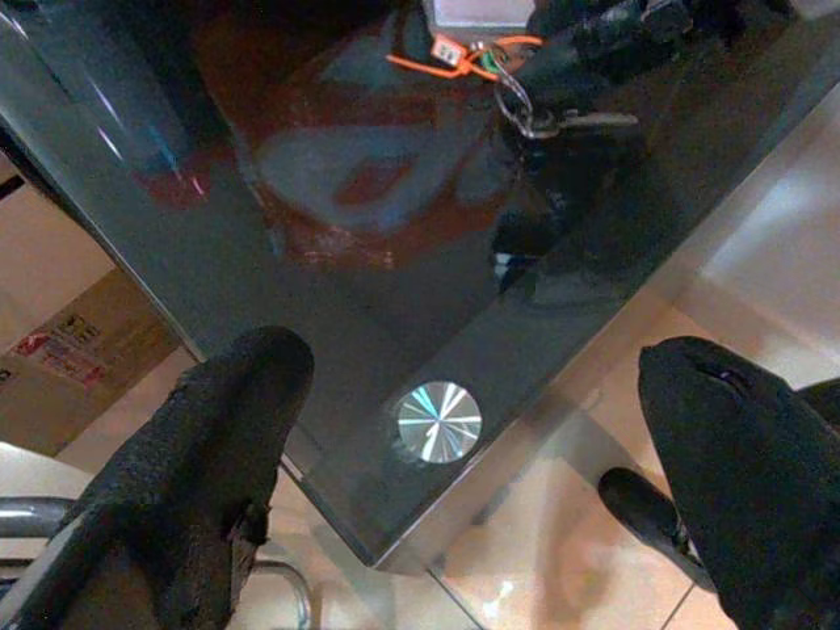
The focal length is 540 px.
I want to know how far the round silver stud is from the camera. The camera is 19.3 centimetres from the round silver stud.
What would you say the width of the round silver stud is? 3.0 centimetres, roughly.
What's the spatial distance between the round silver stud and the keys? Around 15.1 centimetres.
